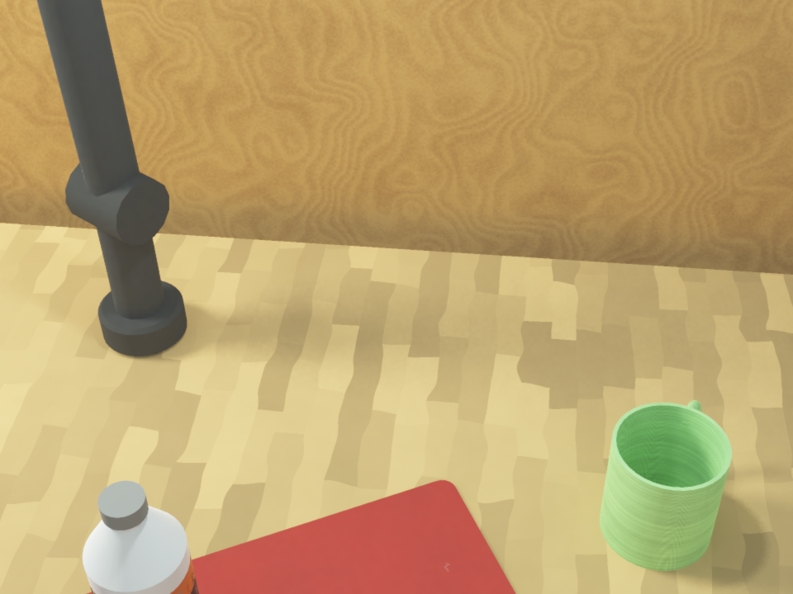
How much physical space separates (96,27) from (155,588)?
1.390 feet

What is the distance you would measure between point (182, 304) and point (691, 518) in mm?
506

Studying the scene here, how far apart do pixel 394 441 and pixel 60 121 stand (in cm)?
50.5

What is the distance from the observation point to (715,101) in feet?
3.569

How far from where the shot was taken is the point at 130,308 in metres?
1.060

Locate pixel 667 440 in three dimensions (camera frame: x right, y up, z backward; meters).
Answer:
(0.215, -0.114, -0.916)

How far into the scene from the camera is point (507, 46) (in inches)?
42.41

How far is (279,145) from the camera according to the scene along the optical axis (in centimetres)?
118.3

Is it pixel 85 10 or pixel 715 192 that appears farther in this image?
pixel 715 192

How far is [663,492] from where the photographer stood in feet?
2.728

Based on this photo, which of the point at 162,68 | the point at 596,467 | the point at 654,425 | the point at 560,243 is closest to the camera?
the point at 654,425

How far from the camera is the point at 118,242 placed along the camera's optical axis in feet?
3.313

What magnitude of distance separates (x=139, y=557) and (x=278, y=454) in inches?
10.11

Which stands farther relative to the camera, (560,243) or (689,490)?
(560,243)

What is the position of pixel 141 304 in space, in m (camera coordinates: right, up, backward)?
(-0.233, -0.006, -1.058)

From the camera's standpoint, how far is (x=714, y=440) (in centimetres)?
88.2

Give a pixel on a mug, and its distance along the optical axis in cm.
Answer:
(670,459), 92.9 cm

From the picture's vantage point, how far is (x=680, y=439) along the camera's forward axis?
2.987ft
